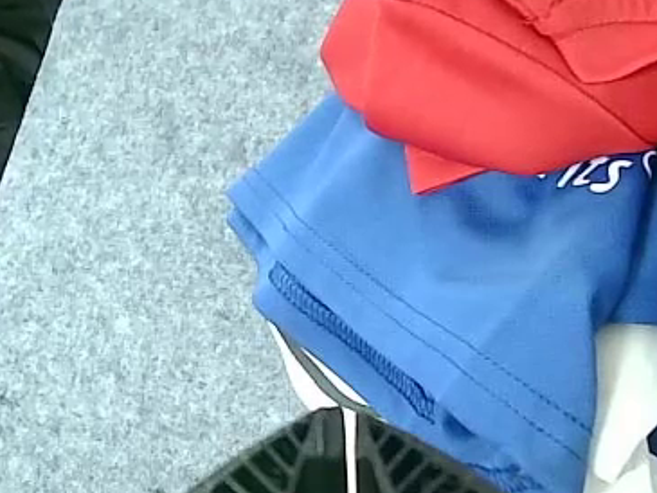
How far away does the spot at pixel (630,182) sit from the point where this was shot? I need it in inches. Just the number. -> 8.8
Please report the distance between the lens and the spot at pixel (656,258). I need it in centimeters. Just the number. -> 21.0
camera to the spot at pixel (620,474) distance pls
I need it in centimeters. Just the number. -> 20.5
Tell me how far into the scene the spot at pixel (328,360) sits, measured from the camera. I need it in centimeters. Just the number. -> 28.2
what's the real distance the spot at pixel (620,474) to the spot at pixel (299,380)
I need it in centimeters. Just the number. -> 12.3
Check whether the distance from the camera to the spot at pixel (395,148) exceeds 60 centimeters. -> no
